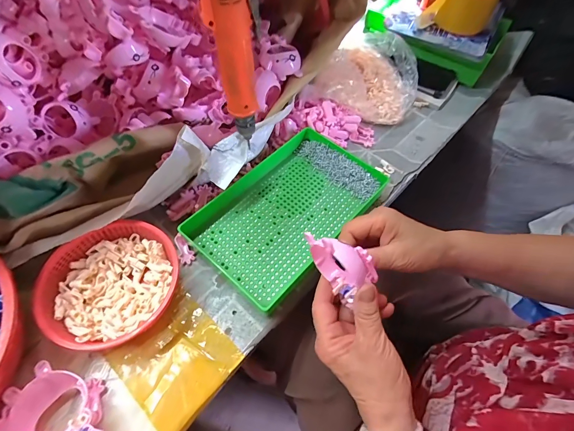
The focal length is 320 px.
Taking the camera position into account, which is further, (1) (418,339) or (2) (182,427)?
(1) (418,339)

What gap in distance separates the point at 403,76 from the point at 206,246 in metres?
0.423

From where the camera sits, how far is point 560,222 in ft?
2.427

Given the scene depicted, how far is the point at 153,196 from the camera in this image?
37.6 cm

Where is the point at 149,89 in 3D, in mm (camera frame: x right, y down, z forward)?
(-189, -173, 439)

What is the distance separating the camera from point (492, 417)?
0.250m

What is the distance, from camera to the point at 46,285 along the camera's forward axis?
0.327m

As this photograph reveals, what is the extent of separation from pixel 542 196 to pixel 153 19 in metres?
0.823

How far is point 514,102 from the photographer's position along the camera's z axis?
63.4cm

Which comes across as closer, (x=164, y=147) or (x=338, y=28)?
(x=164, y=147)

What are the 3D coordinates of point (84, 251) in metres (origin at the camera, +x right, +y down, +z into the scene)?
(-0.231, 0.041, 0.365)

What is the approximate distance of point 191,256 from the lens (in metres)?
0.397

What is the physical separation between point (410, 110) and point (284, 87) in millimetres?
229

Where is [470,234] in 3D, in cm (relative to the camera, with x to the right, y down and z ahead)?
(20.2, 2.1, 35.2)

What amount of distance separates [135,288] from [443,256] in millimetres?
333

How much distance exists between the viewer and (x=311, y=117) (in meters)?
0.487

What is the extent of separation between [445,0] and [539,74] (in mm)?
253

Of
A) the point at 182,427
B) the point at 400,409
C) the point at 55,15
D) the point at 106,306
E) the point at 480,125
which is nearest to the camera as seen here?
the point at 400,409

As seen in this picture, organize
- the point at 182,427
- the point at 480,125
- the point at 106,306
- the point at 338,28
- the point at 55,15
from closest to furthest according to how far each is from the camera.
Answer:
the point at 182,427, the point at 106,306, the point at 55,15, the point at 338,28, the point at 480,125

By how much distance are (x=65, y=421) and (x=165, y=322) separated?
0.118 meters

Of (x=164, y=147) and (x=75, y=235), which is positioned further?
(x=164, y=147)

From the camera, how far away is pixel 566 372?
250 mm

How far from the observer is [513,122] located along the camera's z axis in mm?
630
